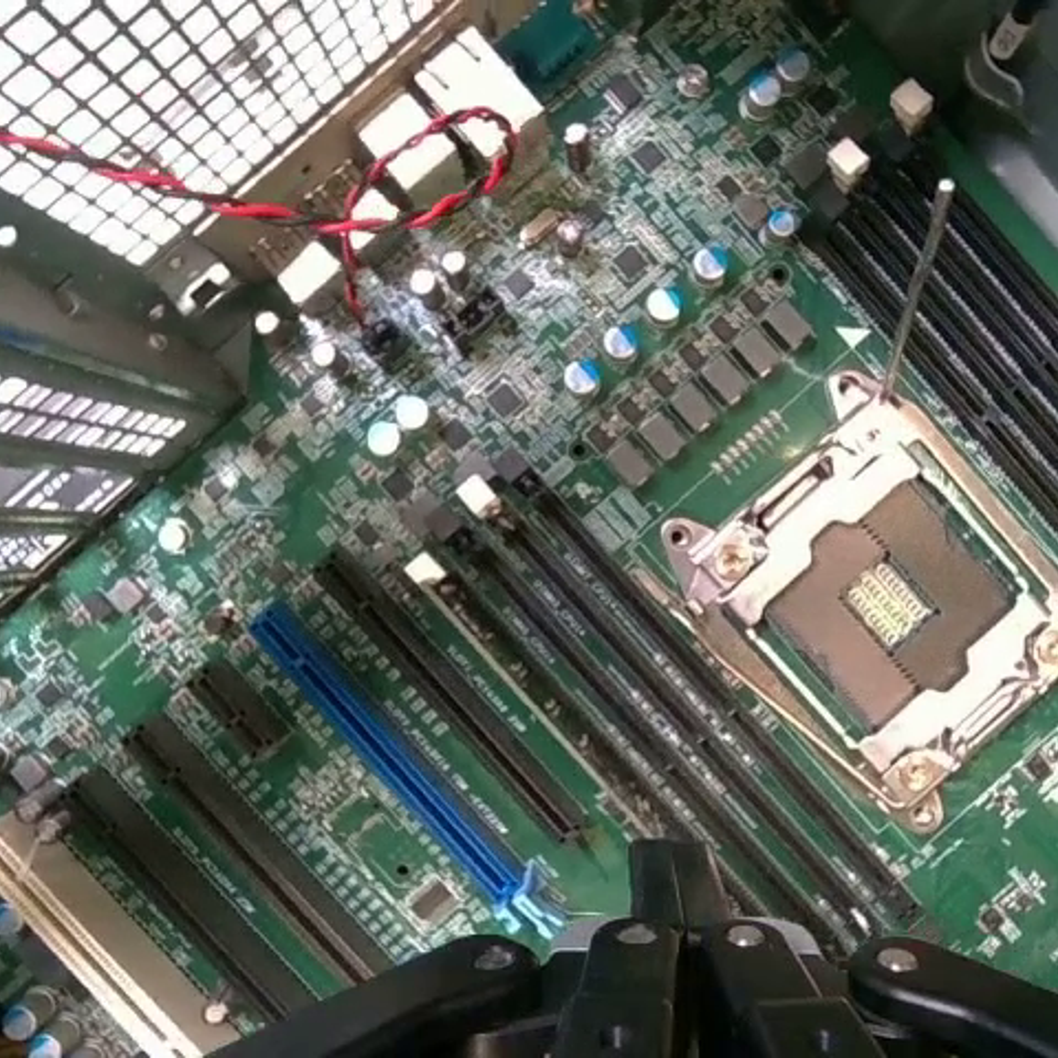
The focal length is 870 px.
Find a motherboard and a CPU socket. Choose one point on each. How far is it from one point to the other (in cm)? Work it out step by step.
Motherboard: at (560, 563), depth ≈ 21.6 cm
CPU socket: at (900, 618), depth ≈ 21.9 cm
Offset in the image plane ≈ 8.7 cm
Depth offset = 21.9 − 21.6 = 0.3 cm
Total distance = √(offset in the image plane² + depth offset²) = √(8.7² + 0.3²) = 8.7 cm
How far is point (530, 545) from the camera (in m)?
0.211
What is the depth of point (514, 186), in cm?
21.4
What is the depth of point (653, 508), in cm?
21.8
